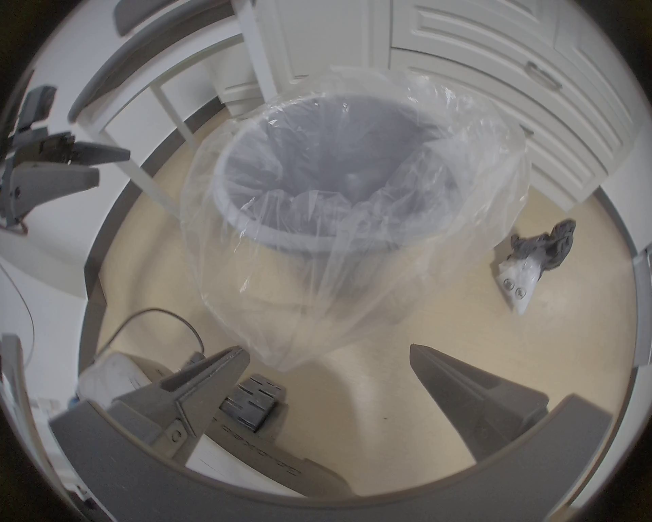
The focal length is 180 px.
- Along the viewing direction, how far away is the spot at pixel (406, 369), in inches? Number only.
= 10.2
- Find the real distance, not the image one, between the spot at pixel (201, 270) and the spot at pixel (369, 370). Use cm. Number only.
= 43.0
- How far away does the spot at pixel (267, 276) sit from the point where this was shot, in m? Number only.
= 0.354
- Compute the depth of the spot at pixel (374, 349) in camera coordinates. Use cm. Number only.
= 28.0
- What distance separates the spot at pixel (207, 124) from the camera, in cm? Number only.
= 71.7
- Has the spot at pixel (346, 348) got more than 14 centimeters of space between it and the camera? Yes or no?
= Yes.
